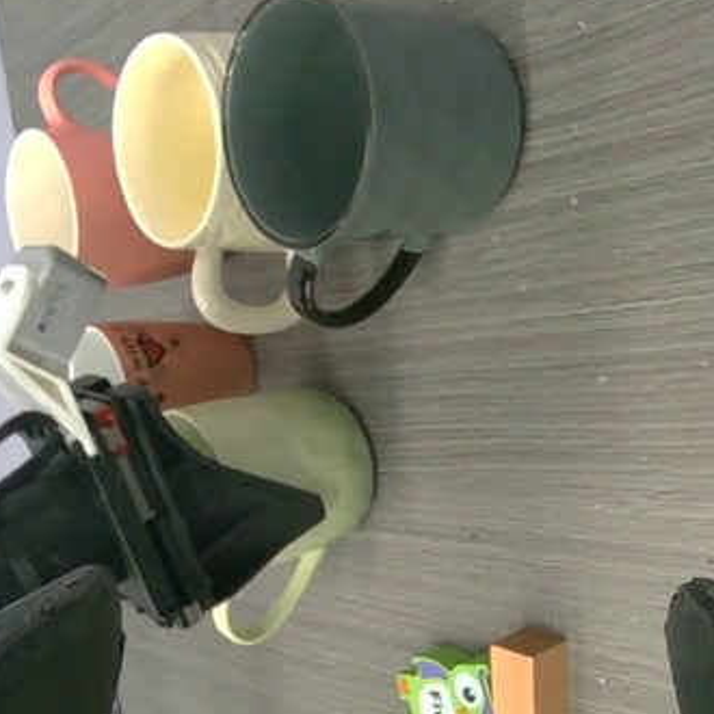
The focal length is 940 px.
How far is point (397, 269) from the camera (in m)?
0.401
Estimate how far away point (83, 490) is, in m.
0.360
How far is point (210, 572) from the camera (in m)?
0.404
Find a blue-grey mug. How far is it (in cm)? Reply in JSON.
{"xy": [373, 98], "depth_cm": 30.9}
